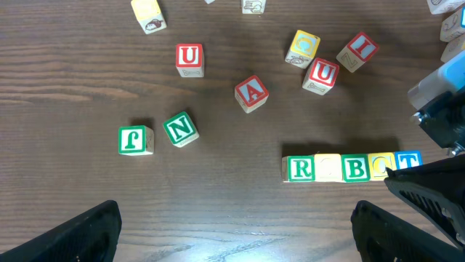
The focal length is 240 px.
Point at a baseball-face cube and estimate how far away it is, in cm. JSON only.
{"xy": [189, 51], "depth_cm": 27.8}
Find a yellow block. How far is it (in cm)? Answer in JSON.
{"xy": [381, 160], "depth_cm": 26.0}
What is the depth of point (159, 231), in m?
0.272
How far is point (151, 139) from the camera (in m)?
0.280
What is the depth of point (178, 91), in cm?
30.1
